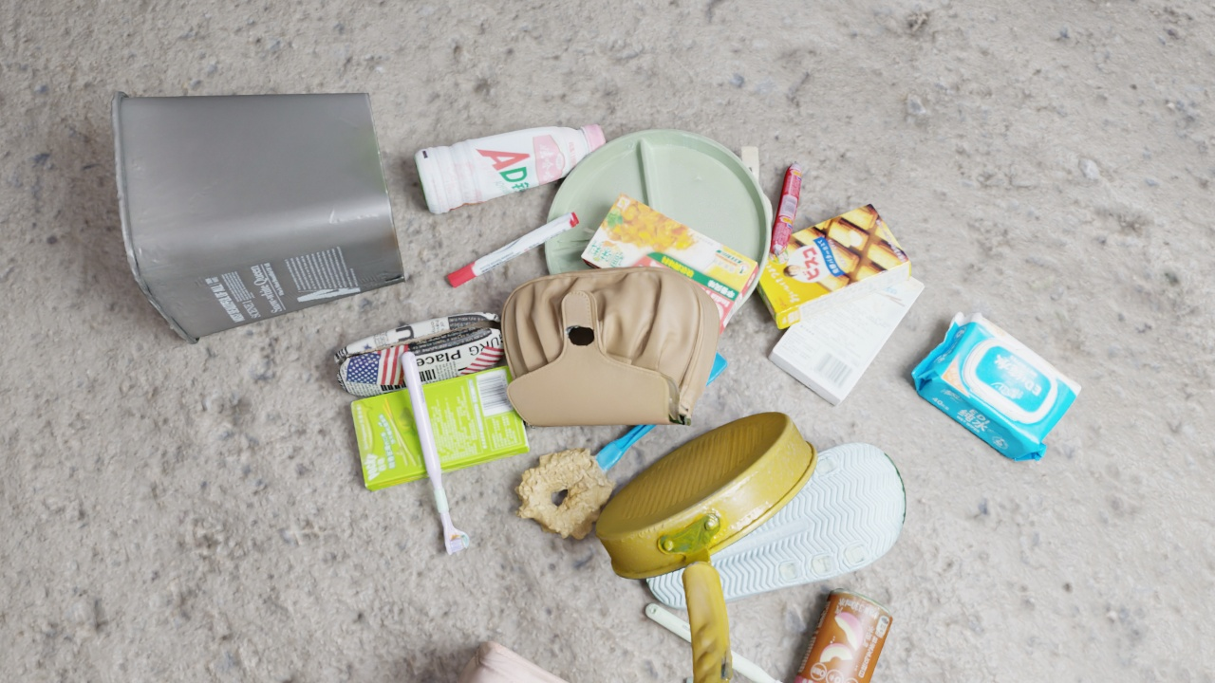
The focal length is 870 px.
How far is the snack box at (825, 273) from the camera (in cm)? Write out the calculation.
Endpoints: (760, 294), (895, 237)
Physical size ≈ 14.7 cm
Size in the image = √((895 − 760)² + (294 − 237)²) = 147 px
Distance = focal length × physical size / size in the image = 870 × 14.7 / 147 = 87.0 cm
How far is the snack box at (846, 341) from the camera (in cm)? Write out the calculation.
Endpoints: (914, 277), (826, 401)
Physical size ≈ 15.3 cm
Size in the image = √((914 − 826)² + (401 − 277)²) = 152 px
Distance = focal length × physical size / size in the image = 870 × 15.3 / 152 = 87.6 cm
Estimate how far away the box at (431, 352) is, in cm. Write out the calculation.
Endpoints: (337, 372), (500, 335)
Physical size ≈ 16.1 cm
Size in the image = √((500 − 337)² + (372 − 335)²) = 167 px
Distance = focal length × physical size / size in the image = 870 × 16.1 / 167 = 83.9 cm
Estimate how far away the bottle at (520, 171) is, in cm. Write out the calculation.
Endpoints: (420, 183), (604, 137)
Physical size ≈ 19.8 cm
Size in the image = √((604 − 420)² + (183 − 137)²) = 190 px
Distance = focal length × physical size / size in the image = 870 × 19.8 / 190 = 90.7 cm
